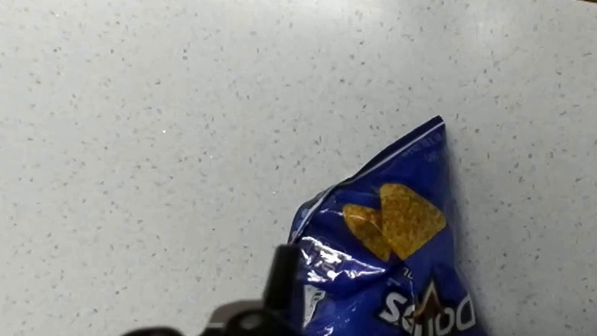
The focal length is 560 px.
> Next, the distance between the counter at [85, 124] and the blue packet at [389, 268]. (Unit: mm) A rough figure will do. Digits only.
222
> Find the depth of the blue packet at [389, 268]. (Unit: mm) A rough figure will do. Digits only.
282
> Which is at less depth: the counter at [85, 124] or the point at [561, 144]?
point at [561, 144]
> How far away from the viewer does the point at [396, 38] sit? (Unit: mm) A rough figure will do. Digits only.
338
